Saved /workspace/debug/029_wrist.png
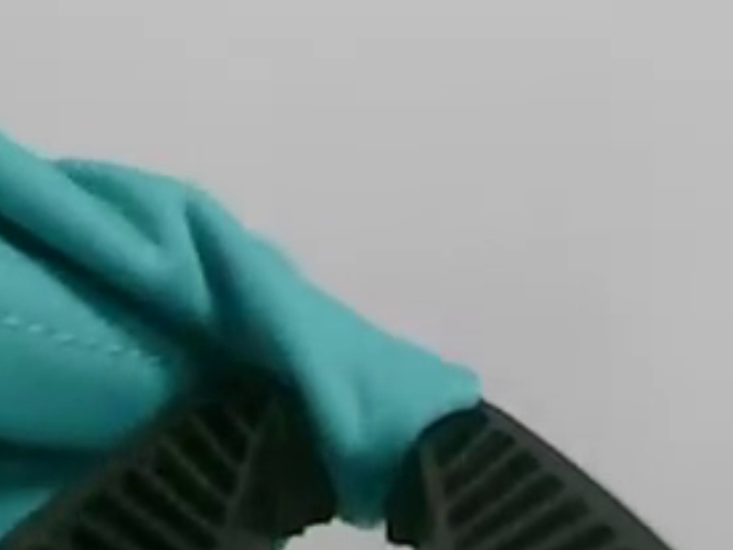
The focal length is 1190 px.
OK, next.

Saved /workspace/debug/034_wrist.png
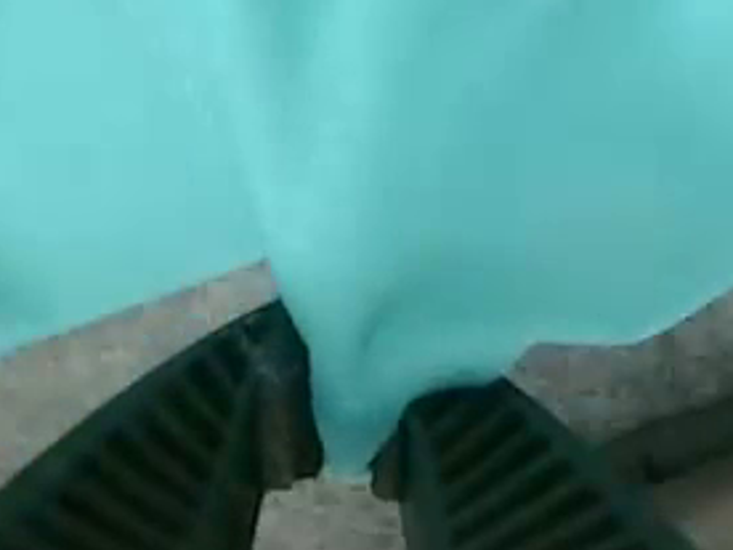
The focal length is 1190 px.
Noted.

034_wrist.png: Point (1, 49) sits twenty centimetres from the camera.
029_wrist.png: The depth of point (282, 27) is thirty-four centimetres.
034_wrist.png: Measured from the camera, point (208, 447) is eleven centimetres away.
